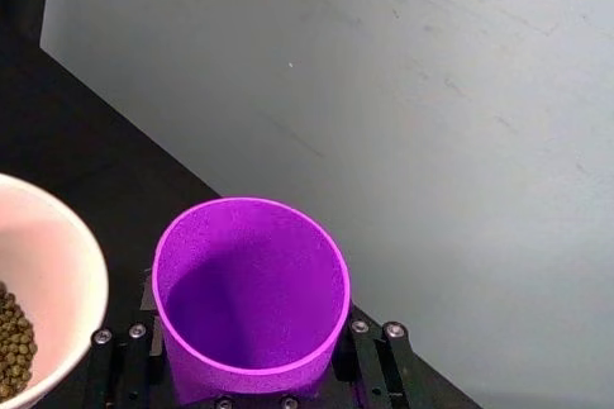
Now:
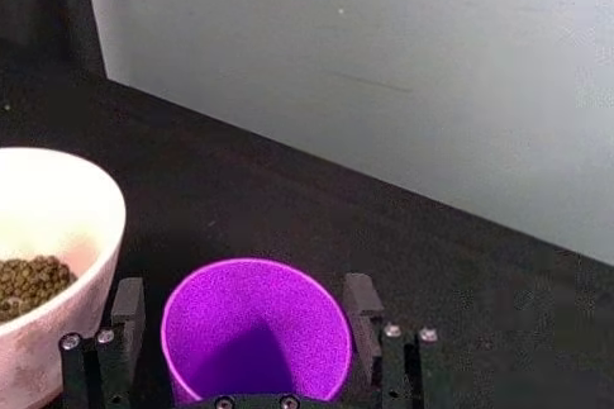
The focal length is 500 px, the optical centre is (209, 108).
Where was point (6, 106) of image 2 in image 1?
out of view
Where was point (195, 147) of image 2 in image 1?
[141, 178]
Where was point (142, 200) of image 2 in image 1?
hidden
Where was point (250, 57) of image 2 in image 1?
[190, 71]
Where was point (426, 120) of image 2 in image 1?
[327, 185]
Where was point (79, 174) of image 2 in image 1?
[58, 218]
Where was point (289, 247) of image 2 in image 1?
hidden
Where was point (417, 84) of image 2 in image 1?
[332, 152]
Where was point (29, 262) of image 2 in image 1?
out of view
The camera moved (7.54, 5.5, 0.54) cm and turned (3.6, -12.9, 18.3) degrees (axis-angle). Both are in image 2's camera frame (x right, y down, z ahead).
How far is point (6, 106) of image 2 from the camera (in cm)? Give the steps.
Match in image 1: out of view, so can't triangulate
Estimated depth ≈ 49.5 cm
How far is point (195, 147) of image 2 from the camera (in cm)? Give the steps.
Match in image 1: (141, 178)
Lens distortion: small
With the camera's turn undone = (141, 178) rotated by (-3.6, 12.9, -18.3) degrees = (283, 210)
Shift in x = 283 − 195 = 88 px
Pixels from centre = 283 − 209 = 74 px
Depth = (focal length × move right − pixels from centre × move ahead) ÷ shift = (500 × 7.54 − 74 × 0.54) ÷ 88 = (3770 − 39.96) ÷ 88 = 3730.04 ÷ 88 = 42.4 cm
